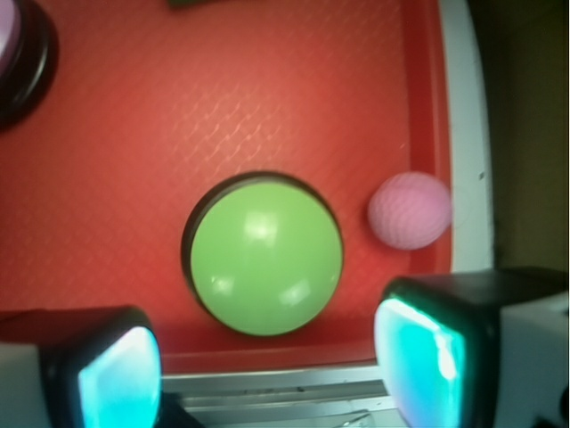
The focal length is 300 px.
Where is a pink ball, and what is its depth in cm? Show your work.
Position in the image: (410, 209)
Edges: (367, 210), (451, 210)
Span in pixels = 451 - 367 = 84 px
Real span ≈ 4.2 cm
Depth = focal length * real span / span in pixels = 300 * 4.2 / 84 = 15.0 cm
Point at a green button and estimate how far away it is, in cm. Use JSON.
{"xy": [264, 254], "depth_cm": 13.6}
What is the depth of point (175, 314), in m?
0.168
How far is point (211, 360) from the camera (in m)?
0.161
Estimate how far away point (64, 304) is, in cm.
16.1
